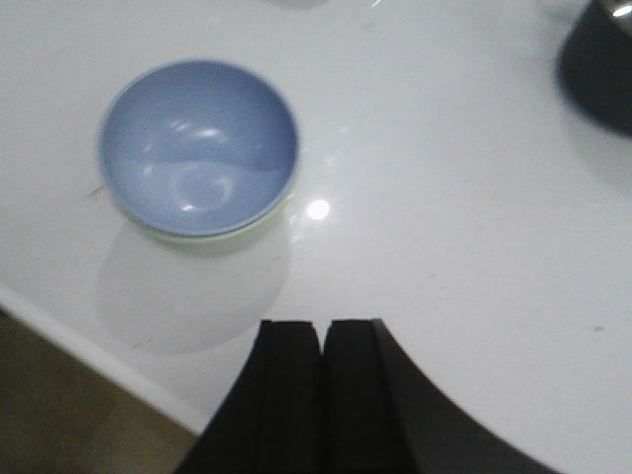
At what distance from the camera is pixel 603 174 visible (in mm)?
440

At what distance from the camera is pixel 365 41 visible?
51.5 cm

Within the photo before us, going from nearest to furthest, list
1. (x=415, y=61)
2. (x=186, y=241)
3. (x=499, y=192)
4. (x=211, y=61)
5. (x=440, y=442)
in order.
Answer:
(x=440, y=442) → (x=186, y=241) → (x=211, y=61) → (x=499, y=192) → (x=415, y=61)

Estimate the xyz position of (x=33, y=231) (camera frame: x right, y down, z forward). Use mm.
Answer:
(-214, 5, 376)

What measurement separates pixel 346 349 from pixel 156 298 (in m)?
0.28

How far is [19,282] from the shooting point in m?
0.35

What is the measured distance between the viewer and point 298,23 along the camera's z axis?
0.53 metres

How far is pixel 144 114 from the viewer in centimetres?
35.7

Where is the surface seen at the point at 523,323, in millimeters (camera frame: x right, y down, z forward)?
(156, 72, 361)

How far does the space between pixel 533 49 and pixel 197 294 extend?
1.416 feet

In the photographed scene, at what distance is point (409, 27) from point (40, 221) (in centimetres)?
41.0

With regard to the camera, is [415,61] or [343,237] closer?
[343,237]

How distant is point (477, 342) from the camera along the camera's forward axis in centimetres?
35.2

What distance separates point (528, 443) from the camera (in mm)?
318

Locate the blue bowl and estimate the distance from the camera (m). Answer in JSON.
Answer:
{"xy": [198, 147], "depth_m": 0.392}

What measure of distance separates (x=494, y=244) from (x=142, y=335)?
277 mm

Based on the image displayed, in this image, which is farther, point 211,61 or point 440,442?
point 211,61

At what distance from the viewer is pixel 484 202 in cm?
41.6
